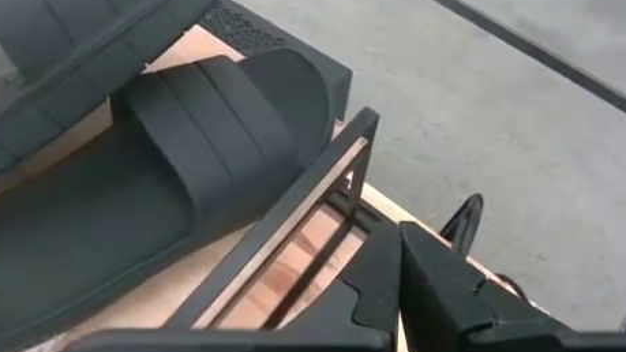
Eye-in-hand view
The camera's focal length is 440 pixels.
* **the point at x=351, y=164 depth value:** 30.2 centimeters
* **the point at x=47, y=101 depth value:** 20.7 centimeters
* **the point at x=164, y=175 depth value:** 24.0 centimeters
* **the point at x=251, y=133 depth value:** 24.1 centimeters
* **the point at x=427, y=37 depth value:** 171.6 centimeters
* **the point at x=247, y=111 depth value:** 24.7 centimeters
